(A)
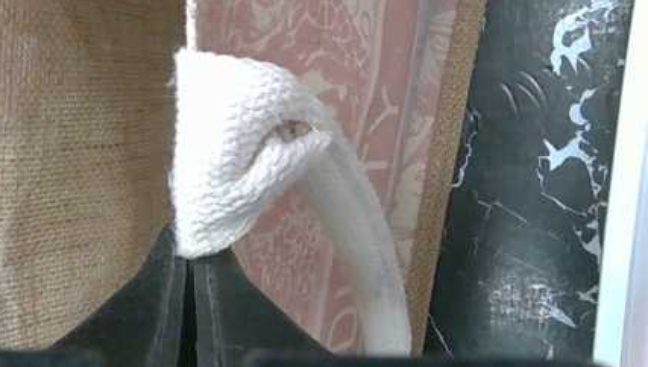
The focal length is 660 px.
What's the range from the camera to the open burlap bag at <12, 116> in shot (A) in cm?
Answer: 18.1
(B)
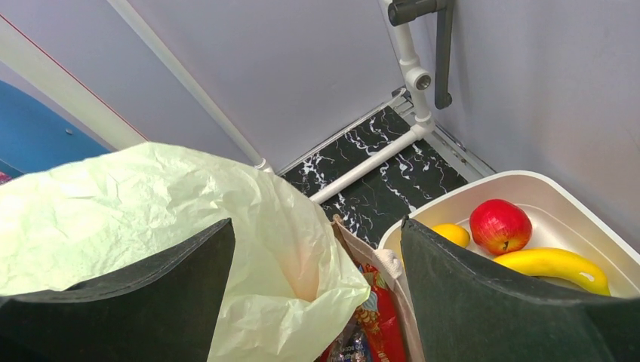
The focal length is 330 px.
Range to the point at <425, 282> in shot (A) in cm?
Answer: 33.1
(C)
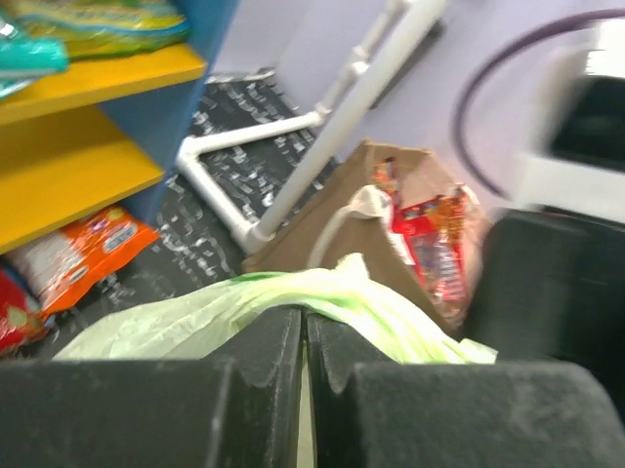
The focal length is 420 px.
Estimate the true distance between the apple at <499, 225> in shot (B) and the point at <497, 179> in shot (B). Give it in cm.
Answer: 7.9
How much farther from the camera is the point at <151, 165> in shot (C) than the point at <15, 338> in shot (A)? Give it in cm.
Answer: 23.8
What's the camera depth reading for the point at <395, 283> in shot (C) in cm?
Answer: 37.2
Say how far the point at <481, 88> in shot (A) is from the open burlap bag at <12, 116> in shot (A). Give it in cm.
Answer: 23.2
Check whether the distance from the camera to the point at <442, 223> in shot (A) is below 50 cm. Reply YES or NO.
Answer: YES
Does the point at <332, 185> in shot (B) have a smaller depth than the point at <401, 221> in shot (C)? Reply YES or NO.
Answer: NO
